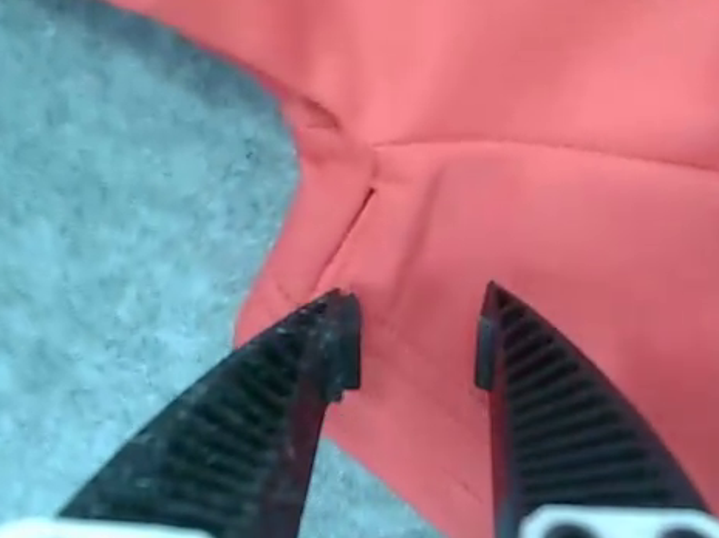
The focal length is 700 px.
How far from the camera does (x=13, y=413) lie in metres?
0.146

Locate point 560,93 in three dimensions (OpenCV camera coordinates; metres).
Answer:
(0.035, -0.031, 0.119)

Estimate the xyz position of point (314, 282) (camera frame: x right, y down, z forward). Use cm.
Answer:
(-0.8, 0.2, 13.2)

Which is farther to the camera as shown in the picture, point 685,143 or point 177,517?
point 685,143

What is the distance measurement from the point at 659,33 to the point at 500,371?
6.3cm

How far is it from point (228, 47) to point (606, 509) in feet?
0.291

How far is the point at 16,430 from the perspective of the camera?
0.147 m

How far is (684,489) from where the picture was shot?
0.085 m

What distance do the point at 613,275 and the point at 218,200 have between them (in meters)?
0.075

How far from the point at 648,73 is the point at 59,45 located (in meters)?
0.100

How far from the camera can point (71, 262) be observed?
13.4 centimetres

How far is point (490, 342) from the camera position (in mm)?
118

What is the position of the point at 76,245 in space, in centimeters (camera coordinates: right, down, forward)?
(-5.2, -0.5, 13.3)

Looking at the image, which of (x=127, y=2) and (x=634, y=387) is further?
(x=634, y=387)

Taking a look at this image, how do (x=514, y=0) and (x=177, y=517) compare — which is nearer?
(x=177, y=517)

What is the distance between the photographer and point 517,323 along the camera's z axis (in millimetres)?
117

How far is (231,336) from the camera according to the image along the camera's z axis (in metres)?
0.138

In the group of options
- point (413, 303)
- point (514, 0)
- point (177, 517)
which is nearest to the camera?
point (177, 517)

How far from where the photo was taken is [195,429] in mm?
98

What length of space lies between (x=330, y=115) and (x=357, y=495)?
0.079m

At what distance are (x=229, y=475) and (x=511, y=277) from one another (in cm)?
6.4

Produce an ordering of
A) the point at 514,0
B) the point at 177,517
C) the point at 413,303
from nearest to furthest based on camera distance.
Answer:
the point at 177,517 < the point at 514,0 < the point at 413,303

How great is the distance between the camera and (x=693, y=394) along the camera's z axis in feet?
0.447
